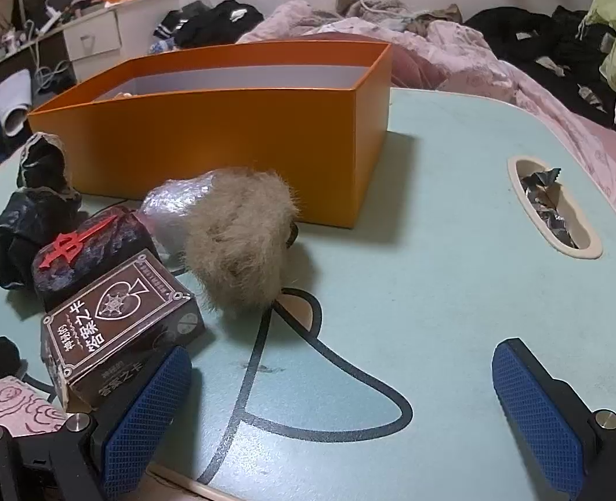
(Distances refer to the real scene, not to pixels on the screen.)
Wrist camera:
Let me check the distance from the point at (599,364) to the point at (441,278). ~7.7 centimeters
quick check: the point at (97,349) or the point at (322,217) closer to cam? the point at (97,349)
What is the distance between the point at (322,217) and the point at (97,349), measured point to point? ~11.4 centimeters
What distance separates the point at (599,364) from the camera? ~9.8 centimeters
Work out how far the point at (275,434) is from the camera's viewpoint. ~10.0 centimeters
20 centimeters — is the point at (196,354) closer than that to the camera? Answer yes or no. yes
